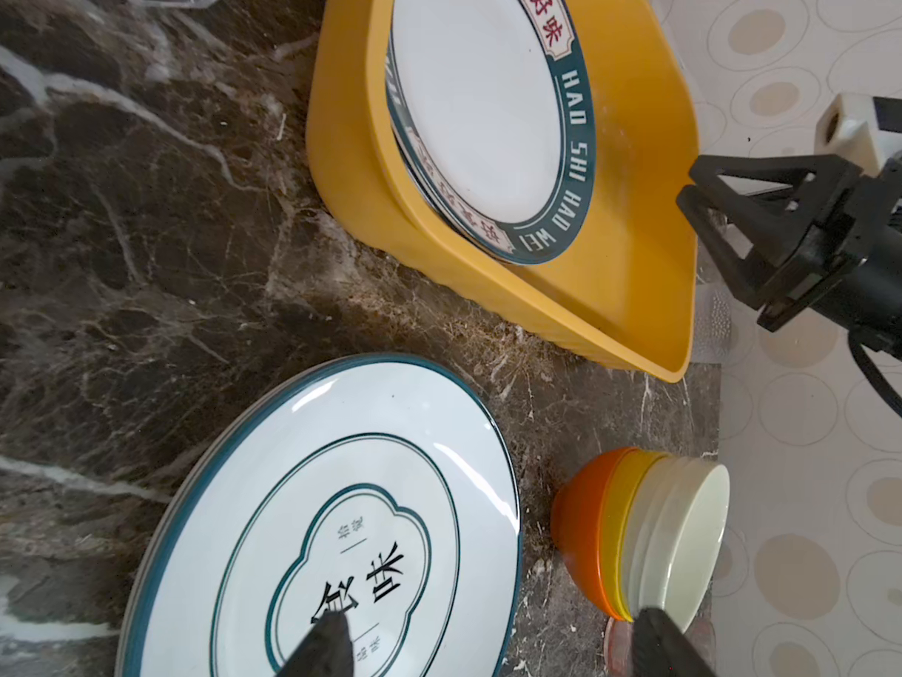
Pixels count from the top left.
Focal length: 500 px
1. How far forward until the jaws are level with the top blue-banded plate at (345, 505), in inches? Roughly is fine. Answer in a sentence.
The fingertips would draw level with the top blue-banded plate at (345, 505) after a forward move of 4 inches.
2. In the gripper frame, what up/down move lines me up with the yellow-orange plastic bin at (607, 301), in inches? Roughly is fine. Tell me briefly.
Move 3 inches down.
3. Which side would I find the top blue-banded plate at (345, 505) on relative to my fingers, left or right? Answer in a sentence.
Aligning the TCP with the top blue-banded plate at (345, 505) requires a shift to the left.
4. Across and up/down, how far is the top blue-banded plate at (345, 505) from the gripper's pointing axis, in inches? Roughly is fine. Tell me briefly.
Go 2 inches left and 3 inches down.
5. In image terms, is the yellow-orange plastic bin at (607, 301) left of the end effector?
no
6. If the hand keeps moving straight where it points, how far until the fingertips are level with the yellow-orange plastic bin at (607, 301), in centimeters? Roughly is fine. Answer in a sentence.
The forward distance from the fingertips along the approach axis to the yellow-orange plastic bin at (607, 301) is 36 centimeters.
